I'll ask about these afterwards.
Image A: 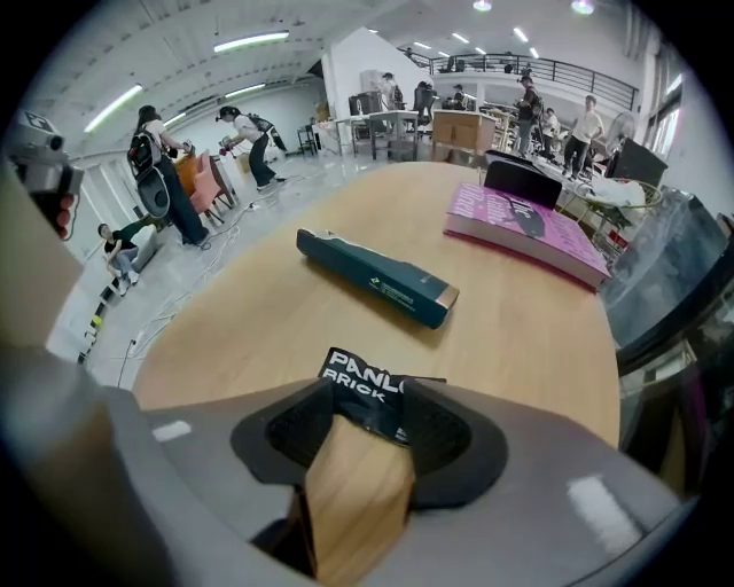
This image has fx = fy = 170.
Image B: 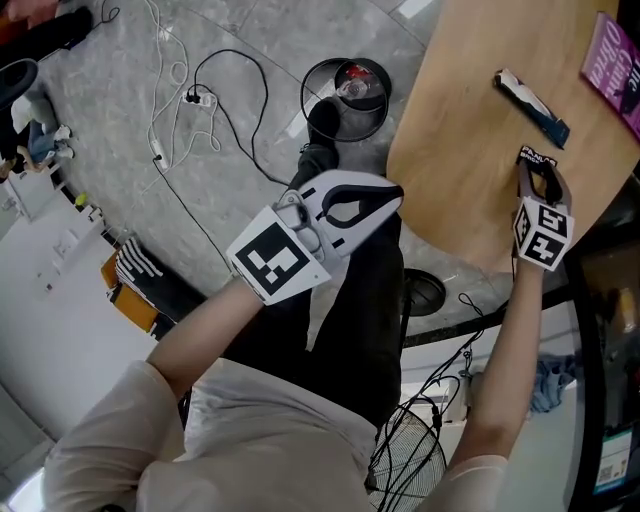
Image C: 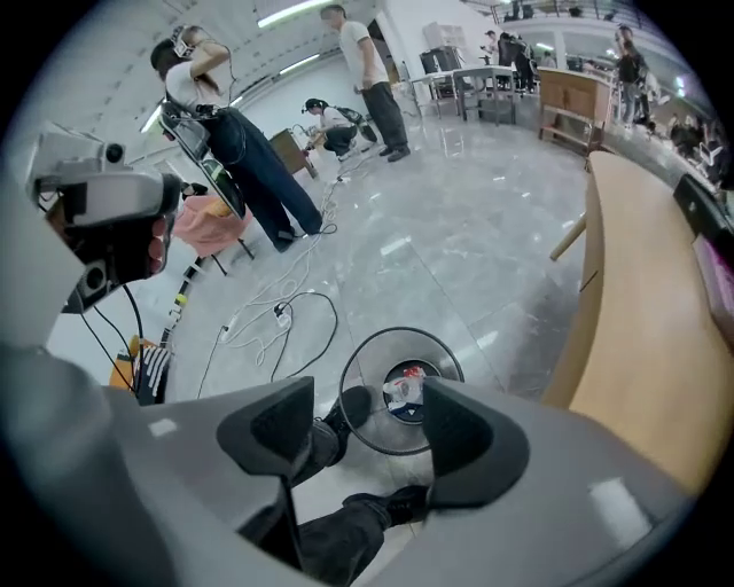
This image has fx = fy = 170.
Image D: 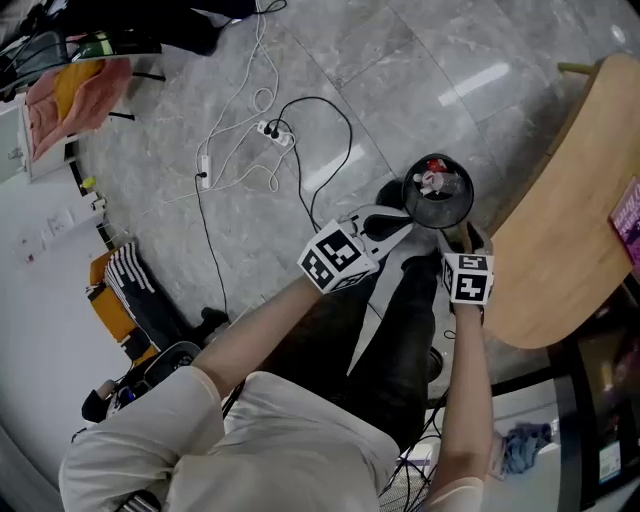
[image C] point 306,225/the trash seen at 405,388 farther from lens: point 306,225
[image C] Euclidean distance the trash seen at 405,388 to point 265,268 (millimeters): 1303
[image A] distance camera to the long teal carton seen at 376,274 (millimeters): 134
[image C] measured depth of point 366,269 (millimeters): 841
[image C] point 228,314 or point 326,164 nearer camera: point 228,314
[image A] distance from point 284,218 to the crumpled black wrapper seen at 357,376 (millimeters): 1562
